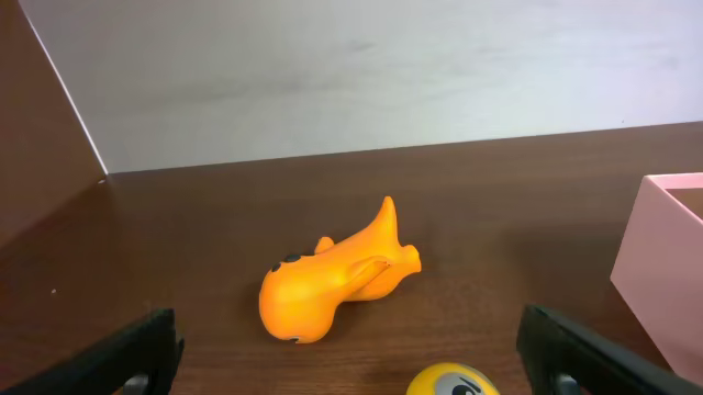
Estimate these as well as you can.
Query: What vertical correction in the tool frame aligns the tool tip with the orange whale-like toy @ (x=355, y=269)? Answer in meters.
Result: Go 0.102m down.
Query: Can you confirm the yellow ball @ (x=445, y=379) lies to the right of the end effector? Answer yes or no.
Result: yes
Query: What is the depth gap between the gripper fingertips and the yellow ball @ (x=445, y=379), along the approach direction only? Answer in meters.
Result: About 0.061m along the axis.
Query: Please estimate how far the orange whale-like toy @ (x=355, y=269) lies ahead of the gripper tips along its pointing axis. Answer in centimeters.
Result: Roughly 15.8cm.
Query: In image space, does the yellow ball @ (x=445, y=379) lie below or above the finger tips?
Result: In the image, the yellow ball @ (x=445, y=379) is below the finger tips.
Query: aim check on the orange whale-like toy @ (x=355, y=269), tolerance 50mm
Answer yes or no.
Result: no
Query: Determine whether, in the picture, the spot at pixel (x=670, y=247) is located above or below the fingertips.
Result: In the picture, the spot at pixel (x=670, y=247) is above the fingertips.
